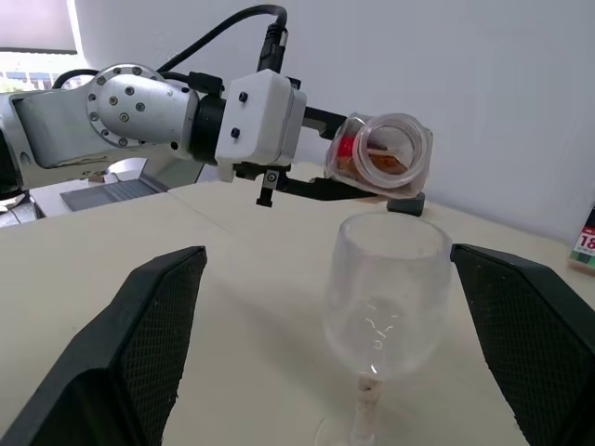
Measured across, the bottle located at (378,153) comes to 5.5 centimeters.
